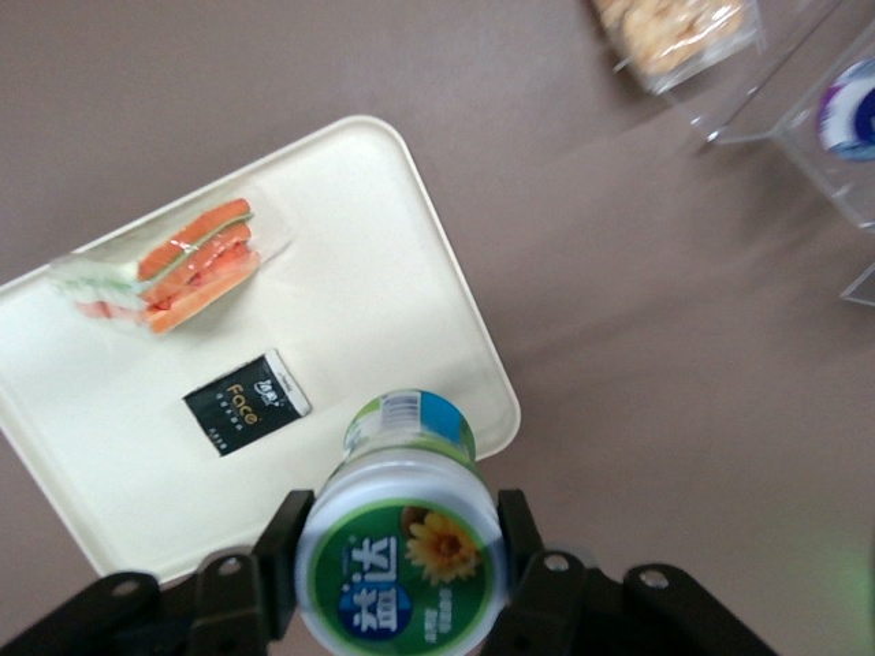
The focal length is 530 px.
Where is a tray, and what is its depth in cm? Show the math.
Pixel: (365, 308)
Edge pixels: (22, 458), (459, 268)
Size in pixels = sqrt((459 - 22)^2 + (458 - 268)^2) = 477 px
Actual size: about 38.0 cm
Distance = focal length * actual size / size in pixels = 530 * 38.0 / 477 = 42.2 cm
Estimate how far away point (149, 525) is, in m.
0.44
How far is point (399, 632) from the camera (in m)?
0.13
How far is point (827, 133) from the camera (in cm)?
26.7
